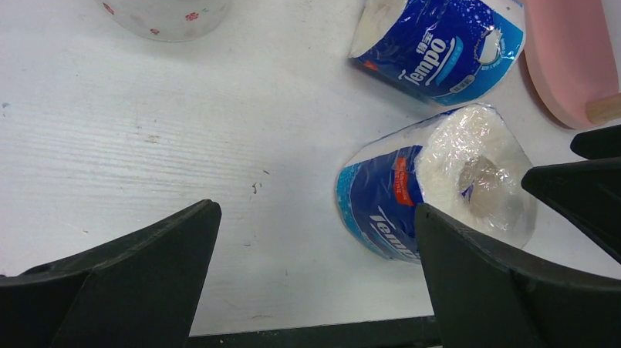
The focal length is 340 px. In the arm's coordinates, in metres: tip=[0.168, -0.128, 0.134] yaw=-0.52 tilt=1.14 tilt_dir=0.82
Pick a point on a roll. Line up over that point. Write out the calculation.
Roll: at (450, 163)
Going straight down, the gripper lands at: (250, 217)
Gap right in the image ≈ 0.097 m
Gap up in the image ≈ 0.030 m
Image right, in the arm's axes = (cos(yaw), sin(yaw)) = (cos(-0.52), sin(-0.52)) = (0.868, -0.497)
Image up, in the arm's axes = (-sin(yaw), cos(yaw)) = (0.497, 0.868)
Move = gap right × image right + gap up × image up = 0.097 × (0.868, -0.497) + 0.030 × (0.497, 0.868) = (0.099, -0.022) m
Target = tip + move = (0.168, -0.128) + (0.099, -0.022) = (0.267, -0.150) m
Distance to move = √(0.099² + (-0.022)²) = 0.101 m
Already lined up (within 0.02 m)? 0.101 ≥ 0.02, so no
